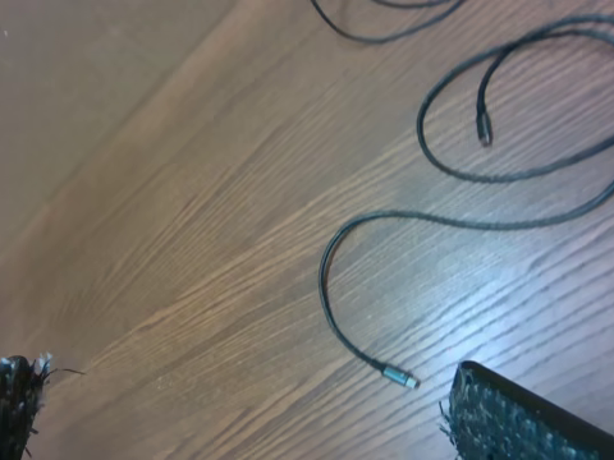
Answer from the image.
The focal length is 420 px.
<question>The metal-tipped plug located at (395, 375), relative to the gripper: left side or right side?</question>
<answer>right</answer>
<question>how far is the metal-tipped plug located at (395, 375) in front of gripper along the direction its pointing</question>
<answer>8.1 inches</answer>
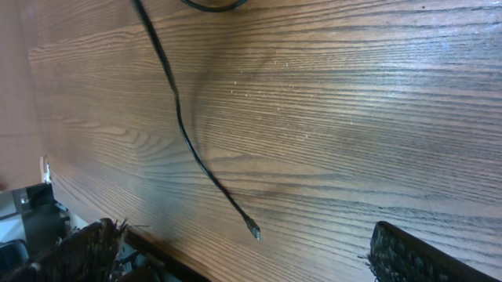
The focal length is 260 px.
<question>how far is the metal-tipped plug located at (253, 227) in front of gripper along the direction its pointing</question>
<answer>6.3 inches</answer>
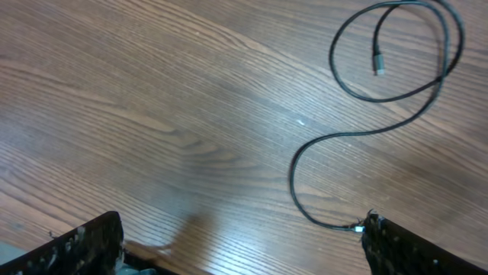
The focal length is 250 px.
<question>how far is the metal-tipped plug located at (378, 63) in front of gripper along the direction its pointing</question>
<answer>11.4 inches</answer>
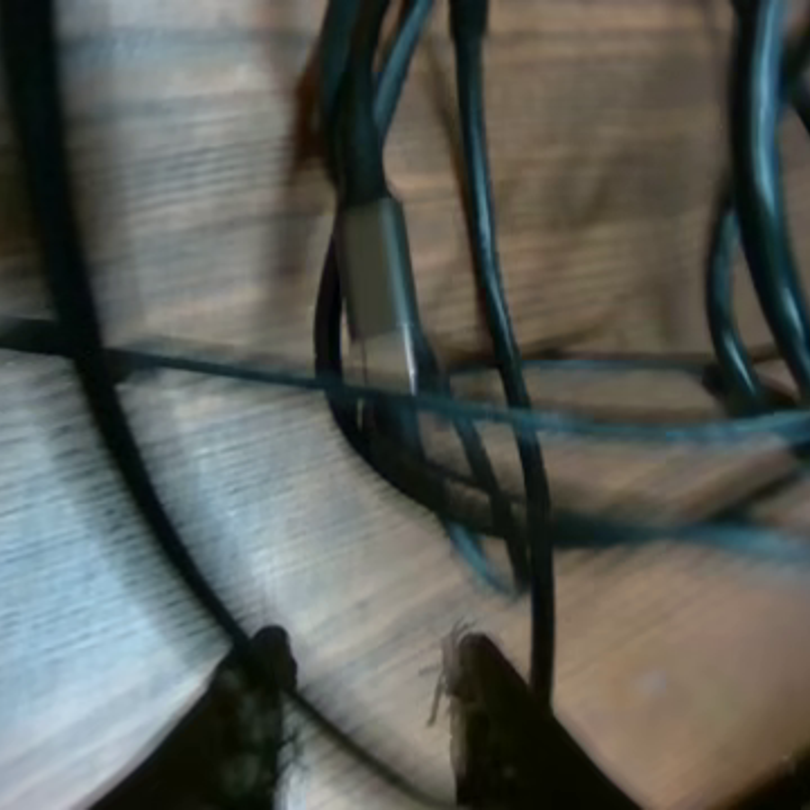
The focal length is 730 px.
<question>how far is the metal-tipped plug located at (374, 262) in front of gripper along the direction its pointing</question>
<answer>2.6 inches</answer>
